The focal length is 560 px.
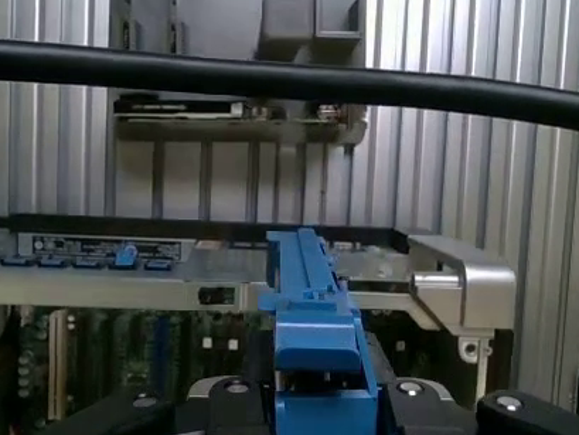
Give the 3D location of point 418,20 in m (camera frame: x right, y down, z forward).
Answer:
(0.108, -0.166, 0.469)

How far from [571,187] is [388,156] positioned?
166 millimetres

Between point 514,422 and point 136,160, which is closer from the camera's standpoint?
point 514,422

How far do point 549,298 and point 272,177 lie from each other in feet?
0.880

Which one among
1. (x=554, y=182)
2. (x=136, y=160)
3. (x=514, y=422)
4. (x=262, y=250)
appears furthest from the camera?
(x=554, y=182)

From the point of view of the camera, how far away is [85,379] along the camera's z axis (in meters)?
0.448

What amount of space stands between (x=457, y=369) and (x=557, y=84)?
277 millimetres

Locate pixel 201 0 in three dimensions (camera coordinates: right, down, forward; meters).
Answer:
(-0.071, -0.175, 0.442)

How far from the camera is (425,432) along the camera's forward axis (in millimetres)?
97

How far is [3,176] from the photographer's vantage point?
44.6cm

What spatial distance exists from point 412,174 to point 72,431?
1.375 feet

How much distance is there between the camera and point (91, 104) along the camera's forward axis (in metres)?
0.448

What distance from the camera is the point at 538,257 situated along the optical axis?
0.497 m

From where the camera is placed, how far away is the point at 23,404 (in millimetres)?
444

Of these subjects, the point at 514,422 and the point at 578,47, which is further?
the point at 578,47

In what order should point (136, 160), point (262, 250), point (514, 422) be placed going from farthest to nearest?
point (136, 160), point (262, 250), point (514, 422)

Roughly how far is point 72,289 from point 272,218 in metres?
0.209

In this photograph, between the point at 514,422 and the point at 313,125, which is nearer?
the point at 514,422

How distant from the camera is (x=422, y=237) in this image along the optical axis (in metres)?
0.426

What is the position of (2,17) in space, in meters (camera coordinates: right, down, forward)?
(-0.233, -0.162, 0.435)

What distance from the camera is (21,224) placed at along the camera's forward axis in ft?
1.435

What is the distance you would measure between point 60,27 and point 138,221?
0.558 ft

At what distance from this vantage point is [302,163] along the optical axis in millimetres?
474
